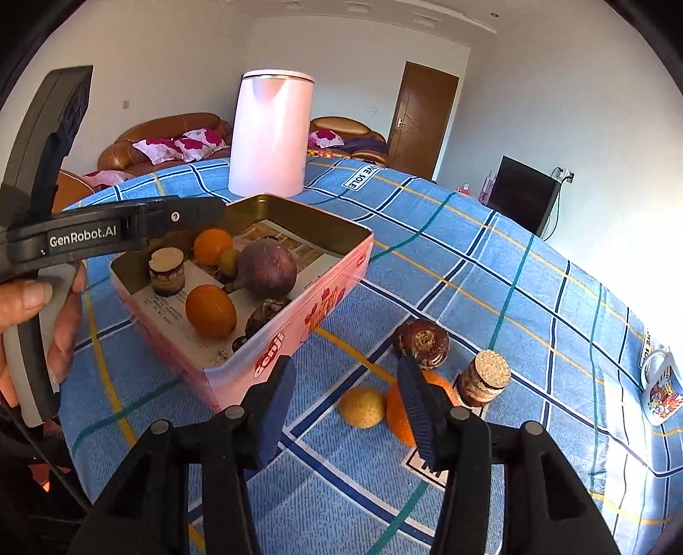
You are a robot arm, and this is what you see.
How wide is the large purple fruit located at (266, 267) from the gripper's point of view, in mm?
My estimate is 49 mm.

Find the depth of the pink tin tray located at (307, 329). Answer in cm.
Looks like 18.2 cm.

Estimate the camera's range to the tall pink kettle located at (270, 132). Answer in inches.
It's roughly 13.0 in from the lens.

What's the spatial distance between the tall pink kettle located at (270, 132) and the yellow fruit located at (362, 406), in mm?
I get 379 mm.

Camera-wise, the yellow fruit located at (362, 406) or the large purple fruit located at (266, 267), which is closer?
It's the yellow fruit.

